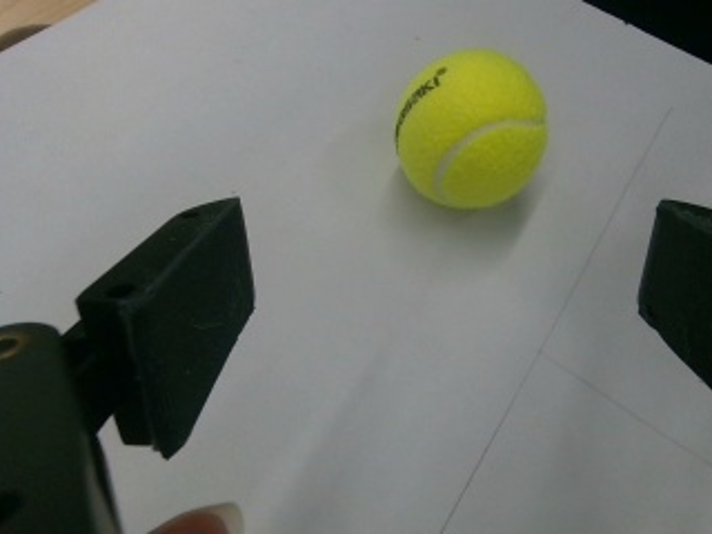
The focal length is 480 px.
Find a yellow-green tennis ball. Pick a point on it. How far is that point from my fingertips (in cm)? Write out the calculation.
Where the fingertips would meet: at (437, 246), depth ~ 10.8 cm
Yellow-green tennis ball: at (472, 105), depth ~ 18.2 cm
Ahead = object depth - fingertip depth = 18.2 - 10.8 = 7.4 cm
Right of the fingertips ~ 1.7 cm
Down from the fingertips ~ -5.6 cm
Straight-line distance = sqrt(ahead**2 + right**2 + down**2) = sqrt(7.4**2 + 1.7**2 + (-5.6)**2) = 9.4 cm
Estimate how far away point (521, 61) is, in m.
0.296
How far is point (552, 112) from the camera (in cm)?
27.8
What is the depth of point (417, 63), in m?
0.282
